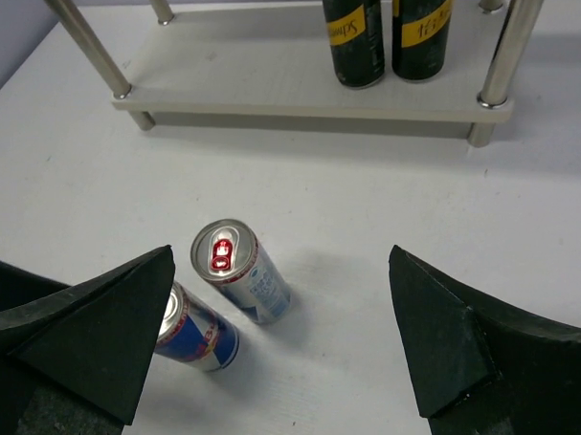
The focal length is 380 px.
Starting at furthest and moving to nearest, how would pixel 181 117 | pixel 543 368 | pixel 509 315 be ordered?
pixel 181 117, pixel 509 315, pixel 543 368

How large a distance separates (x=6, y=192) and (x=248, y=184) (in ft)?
1.25

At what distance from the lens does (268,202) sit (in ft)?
1.49

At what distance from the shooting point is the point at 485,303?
3.51 inches

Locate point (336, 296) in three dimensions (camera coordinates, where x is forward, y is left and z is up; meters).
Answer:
(0.383, -0.047, -0.081)

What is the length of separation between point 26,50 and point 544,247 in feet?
3.11

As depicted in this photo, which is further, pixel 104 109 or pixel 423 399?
pixel 104 109

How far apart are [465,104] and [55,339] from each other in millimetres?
412

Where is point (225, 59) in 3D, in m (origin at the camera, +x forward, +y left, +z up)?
(0.502, 0.088, 0.213)

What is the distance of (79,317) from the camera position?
0.287 feet

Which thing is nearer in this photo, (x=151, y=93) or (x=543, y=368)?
(x=543, y=368)

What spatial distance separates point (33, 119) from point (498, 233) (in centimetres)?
72.2

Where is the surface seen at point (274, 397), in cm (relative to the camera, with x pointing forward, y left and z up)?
(34.9, 1.5, -16.7)

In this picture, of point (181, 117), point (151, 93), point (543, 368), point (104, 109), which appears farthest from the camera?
point (104, 109)

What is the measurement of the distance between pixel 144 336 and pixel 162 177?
1.368ft

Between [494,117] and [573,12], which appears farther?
[573,12]

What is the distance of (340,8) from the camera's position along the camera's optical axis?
13.65 inches

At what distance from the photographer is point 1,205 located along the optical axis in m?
0.55

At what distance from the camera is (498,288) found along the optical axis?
0.36m

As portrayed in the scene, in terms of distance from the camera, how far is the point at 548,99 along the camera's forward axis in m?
0.45

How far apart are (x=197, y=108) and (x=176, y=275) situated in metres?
0.21

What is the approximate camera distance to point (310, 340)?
0.37 m

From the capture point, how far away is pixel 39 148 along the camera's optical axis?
59.1 centimetres
